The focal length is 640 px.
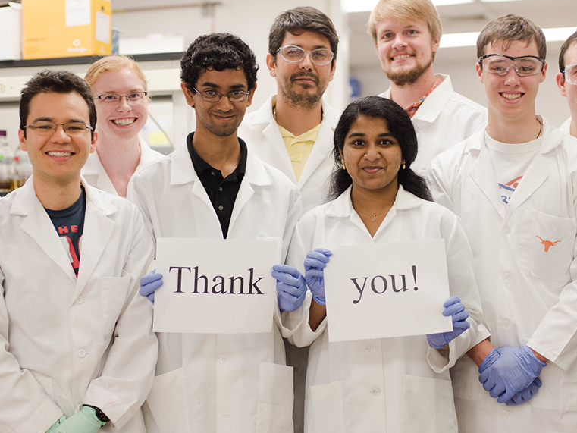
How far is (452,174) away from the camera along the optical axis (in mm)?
2058

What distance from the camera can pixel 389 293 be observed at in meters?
1.71

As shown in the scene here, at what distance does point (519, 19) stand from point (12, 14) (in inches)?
114

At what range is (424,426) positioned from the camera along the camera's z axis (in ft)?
5.65

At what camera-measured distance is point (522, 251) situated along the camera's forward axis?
6.19 ft

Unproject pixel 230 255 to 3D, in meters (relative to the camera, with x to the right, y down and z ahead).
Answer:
(-0.16, 0.10, 1.72)

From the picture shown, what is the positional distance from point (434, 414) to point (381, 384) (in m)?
0.16

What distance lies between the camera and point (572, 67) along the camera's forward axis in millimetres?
2254

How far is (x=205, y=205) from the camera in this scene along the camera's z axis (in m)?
1.84

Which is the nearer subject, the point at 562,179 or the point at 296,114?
the point at 562,179

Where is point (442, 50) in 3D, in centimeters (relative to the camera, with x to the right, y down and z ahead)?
(208, -225, 870)

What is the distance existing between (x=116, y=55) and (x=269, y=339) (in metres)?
1.43

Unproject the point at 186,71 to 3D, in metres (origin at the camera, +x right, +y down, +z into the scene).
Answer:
(-0.30, -0.43, 1.86)

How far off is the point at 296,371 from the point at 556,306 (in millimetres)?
803

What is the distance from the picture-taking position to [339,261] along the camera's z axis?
1710 mm

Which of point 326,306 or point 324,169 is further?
point 324,169

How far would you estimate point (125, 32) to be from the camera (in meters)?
4.68

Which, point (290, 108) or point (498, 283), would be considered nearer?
point (498, 283)

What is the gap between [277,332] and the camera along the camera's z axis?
1862 mm

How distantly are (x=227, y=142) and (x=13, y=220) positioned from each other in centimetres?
64

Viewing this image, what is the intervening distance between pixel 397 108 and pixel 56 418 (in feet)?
4.07
